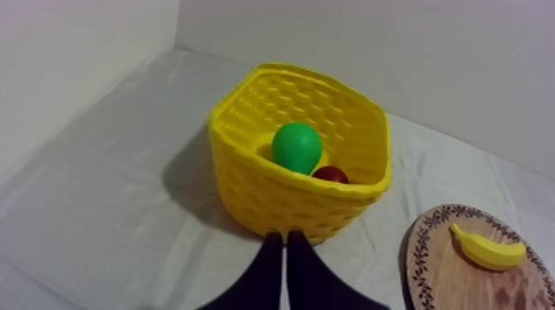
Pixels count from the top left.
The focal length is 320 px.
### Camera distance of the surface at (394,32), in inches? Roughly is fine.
22 inches, roughly.

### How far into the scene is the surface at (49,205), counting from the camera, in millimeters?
It's roughly 283 millimeters from the lens.

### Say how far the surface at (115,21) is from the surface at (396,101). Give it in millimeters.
roughly 561 millimeters

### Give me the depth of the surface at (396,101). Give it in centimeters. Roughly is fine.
That's 64 centimeters.

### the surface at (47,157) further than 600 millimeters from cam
no

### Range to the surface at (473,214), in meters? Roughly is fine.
Roughly 0.43 meters.

